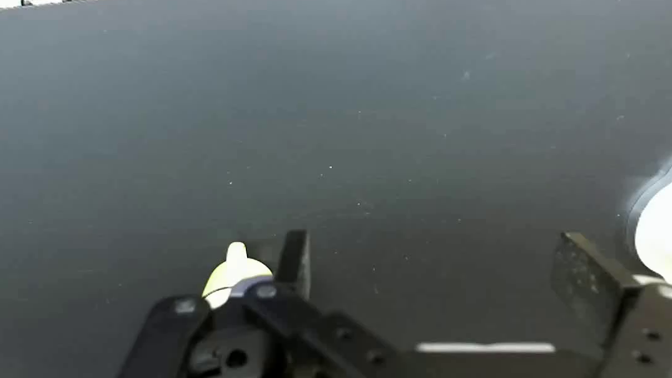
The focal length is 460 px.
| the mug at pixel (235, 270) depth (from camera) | 51.7 cm |
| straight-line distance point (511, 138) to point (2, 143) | 58.2 cm |
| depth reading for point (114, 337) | 59.8 cm |
